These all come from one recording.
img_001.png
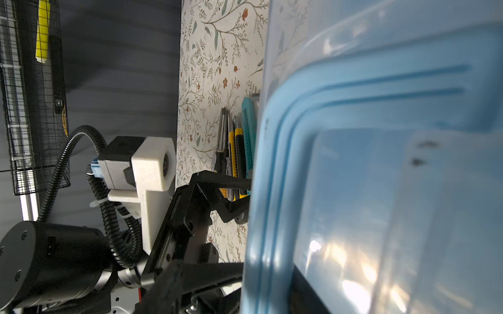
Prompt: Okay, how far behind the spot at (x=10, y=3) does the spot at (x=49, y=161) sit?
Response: 11.3 cm.

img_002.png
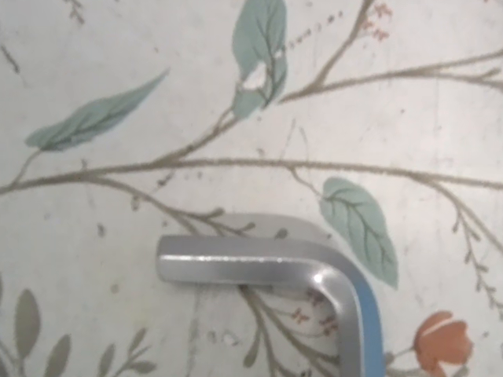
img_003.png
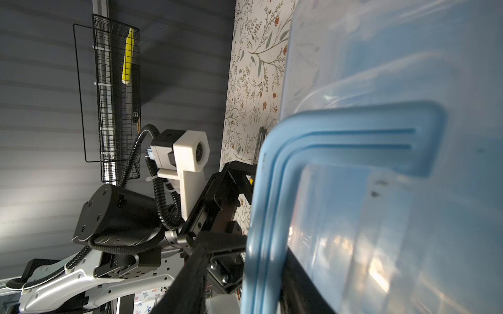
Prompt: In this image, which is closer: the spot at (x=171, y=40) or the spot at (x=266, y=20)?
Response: The spot at (x=266, y=20).

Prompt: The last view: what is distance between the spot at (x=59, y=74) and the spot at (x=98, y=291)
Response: 53.5 cm.

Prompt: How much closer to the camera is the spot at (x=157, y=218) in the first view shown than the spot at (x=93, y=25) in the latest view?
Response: 29.1 cm.

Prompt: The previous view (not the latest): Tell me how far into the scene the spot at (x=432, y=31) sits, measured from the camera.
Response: 11.0 cm.

